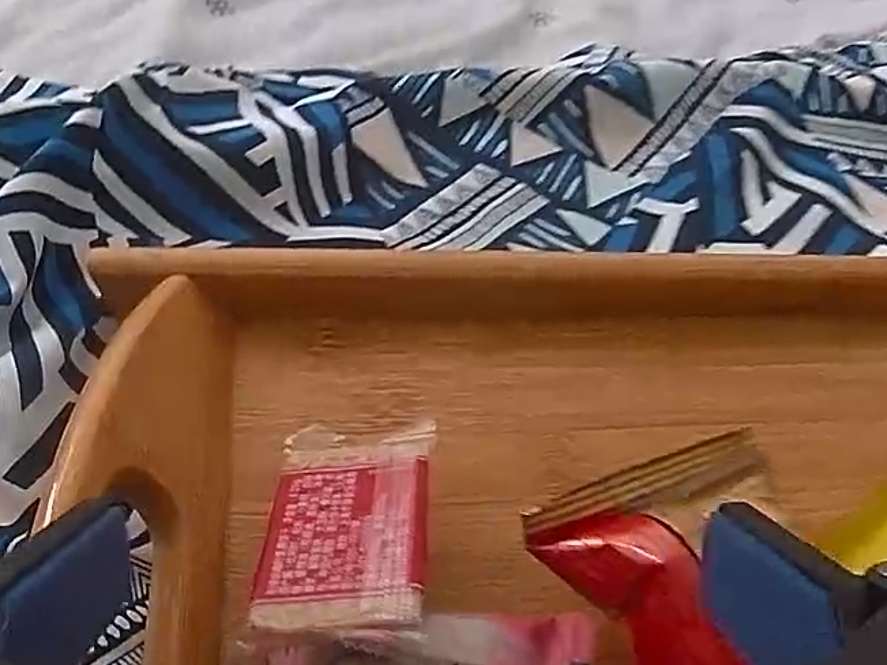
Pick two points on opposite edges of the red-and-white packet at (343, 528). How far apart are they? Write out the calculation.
True size ≈ 3.5 cm
Opposite edges: (267, 523), (427, 534)
Size in the image = sqrt((427 - 267)^2 + (534 - 523)^2) = 160 px
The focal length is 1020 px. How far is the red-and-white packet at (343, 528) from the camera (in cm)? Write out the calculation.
Depth = focal length * true size / size in the image = 1020 * 3.5 / 160 = 22.3 cm
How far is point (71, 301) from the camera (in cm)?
28.6
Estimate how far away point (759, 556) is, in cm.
12.1
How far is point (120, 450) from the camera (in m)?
0.216
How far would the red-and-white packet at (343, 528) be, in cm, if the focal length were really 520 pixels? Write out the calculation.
Depth = focal length * true size / size in the image = 520 * 3.5 / 160 = 11.4 cm
